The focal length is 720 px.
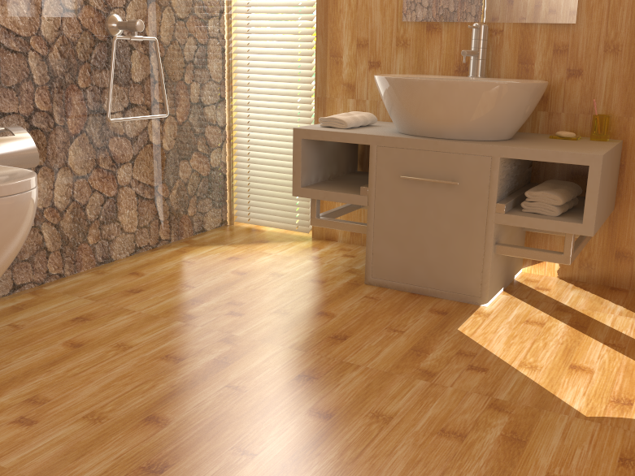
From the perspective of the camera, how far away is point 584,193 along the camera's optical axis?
2.75 meters

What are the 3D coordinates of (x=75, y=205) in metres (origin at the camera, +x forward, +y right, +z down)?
(2.72, -0.90, -0.12)

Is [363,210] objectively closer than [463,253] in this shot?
No

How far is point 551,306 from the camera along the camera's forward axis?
2.54 meters

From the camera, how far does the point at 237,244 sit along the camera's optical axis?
3.28 m

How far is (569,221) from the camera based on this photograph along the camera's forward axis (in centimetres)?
233

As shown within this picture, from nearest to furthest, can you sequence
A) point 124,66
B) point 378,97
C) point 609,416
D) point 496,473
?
point 496,473, point 609,416, point 124,66, point 378,97

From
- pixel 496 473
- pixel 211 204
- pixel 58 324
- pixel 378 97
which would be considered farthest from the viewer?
pixel 211 204

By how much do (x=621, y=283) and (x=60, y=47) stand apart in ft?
7.38

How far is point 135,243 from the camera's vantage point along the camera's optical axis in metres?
3.03

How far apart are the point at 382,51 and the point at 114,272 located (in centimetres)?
142

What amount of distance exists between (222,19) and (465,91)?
4.62 feet

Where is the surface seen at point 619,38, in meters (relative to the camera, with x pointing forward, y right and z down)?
(2.58, 1.10, -0.73)

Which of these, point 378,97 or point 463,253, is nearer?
point 463,253

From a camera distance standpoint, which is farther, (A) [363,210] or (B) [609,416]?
(A) [363,210]

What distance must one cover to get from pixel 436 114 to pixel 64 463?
160cm

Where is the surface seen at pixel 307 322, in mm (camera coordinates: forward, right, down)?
(2357, -31, 275)

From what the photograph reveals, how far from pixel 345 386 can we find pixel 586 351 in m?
0.78

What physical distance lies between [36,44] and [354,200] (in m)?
1.22

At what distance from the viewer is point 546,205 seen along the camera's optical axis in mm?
2405

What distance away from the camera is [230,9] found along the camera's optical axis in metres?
3.36

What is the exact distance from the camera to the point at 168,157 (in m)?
3.13

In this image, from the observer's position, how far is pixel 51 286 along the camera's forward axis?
2.66m
